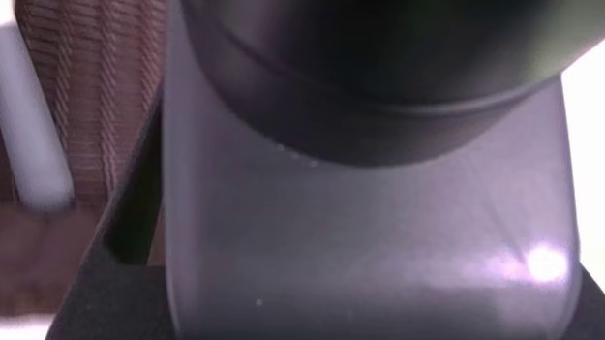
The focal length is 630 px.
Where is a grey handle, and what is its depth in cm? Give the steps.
Location: (27, 125)
Endpoints: (0, 127), (49, 112)
Size in the image = √((49 − 0)² + (127 − 112)²) = 51 px
Physical size ≈ 2.2 cm
Distance = focal length × physical size ÷ size in the image = 630 × 2.2 ÷ 51 = 27.2 cm
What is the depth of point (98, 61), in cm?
31.1
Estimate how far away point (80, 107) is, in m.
0.302
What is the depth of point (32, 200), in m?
0.267
